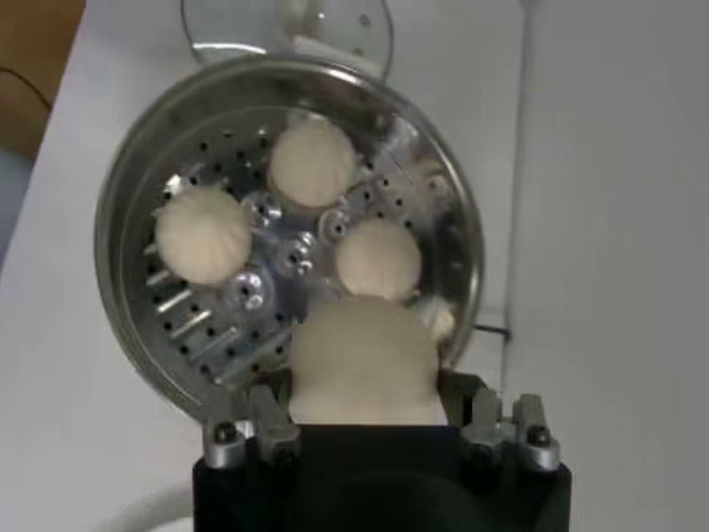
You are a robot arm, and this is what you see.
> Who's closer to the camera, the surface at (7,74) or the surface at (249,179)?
The surface at (249,179), by the look of it.
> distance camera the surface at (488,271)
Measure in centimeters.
Depth: 65cm.
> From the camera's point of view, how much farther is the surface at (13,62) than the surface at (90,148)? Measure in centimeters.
That's about 68cm.
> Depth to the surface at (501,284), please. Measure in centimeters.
The surface at (501,284) sits about 65cm away.
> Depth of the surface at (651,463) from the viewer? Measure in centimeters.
Its depth is about 42cm.
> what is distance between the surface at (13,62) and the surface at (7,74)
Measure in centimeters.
About 4cm.
